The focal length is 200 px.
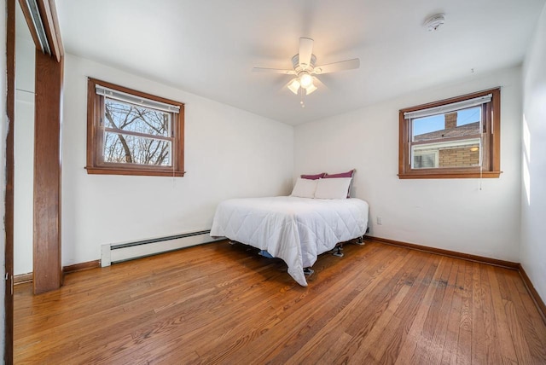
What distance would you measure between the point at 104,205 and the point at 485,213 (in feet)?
14.6

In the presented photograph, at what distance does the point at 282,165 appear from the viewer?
4273mm

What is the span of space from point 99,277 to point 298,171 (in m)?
3.55

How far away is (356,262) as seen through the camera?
7.66 ft

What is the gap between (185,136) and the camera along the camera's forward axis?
111 inches

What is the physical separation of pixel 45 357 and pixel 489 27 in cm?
377

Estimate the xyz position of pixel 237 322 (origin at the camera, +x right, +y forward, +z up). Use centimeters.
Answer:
(-24, 131, -94)

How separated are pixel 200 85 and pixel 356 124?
259 cm

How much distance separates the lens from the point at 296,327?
49.8 inches

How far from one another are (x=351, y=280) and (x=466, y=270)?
1.35 metres

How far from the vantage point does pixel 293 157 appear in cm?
448

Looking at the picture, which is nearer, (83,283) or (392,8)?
(392,8)

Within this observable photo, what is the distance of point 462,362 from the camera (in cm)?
103

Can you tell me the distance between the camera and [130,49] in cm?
195

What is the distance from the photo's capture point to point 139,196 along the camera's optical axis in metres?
2.45

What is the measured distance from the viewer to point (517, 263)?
2131 mm

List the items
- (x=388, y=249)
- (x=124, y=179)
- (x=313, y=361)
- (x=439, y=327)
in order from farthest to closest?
(x=388, y=249), (x=124, y=179), (x=439, y=327), (x=313, y=361)

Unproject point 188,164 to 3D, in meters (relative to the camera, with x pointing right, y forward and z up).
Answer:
(-1.25, 2.87, 0.27)

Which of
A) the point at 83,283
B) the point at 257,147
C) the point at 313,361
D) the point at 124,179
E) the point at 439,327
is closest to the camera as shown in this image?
the point at 313,361

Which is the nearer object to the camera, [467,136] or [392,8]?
[392,8]

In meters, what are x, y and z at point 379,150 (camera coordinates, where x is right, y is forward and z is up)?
(1.73, 3.17, 0.52)

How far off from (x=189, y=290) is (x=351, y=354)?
131 cm
